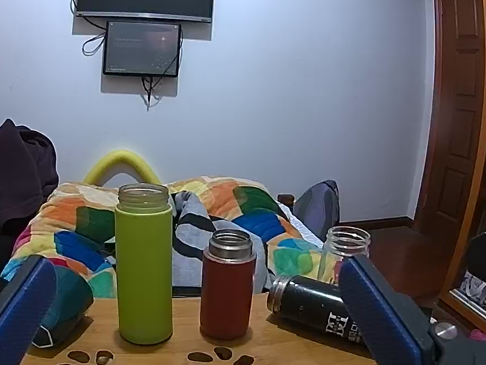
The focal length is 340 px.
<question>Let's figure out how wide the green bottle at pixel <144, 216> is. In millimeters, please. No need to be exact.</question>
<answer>59 millimeters</answer>
